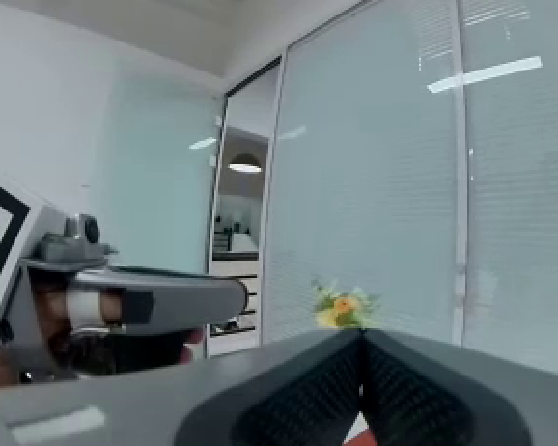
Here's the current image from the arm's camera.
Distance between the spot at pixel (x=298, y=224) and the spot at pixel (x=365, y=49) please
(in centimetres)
About 88.0cm apart.

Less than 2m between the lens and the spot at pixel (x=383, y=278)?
yes

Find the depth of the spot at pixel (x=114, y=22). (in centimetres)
That's 204.7cm.

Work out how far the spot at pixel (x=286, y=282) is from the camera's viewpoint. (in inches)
56.2in from the camera.

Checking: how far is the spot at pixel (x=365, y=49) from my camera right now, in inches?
Looks like 44.4in.

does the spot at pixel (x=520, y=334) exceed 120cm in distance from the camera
no

